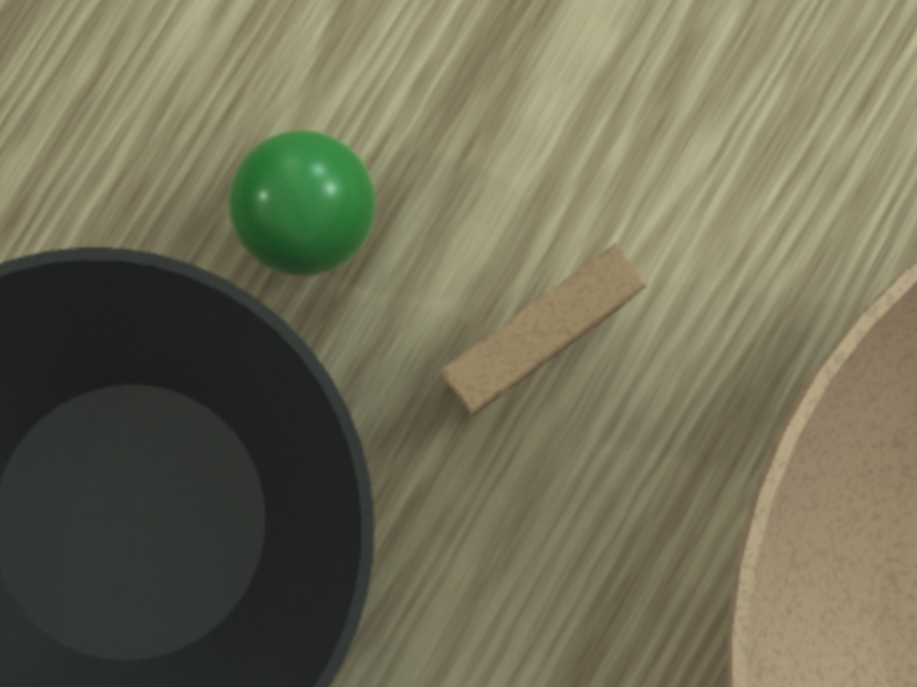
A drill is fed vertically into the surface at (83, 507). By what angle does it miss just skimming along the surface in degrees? 90
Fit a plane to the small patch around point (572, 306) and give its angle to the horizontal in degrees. 0
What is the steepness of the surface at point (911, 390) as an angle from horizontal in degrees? 45
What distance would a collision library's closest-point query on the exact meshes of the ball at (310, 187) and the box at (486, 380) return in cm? 4.1
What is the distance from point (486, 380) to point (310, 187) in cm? 7.4
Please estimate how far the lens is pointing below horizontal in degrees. 86
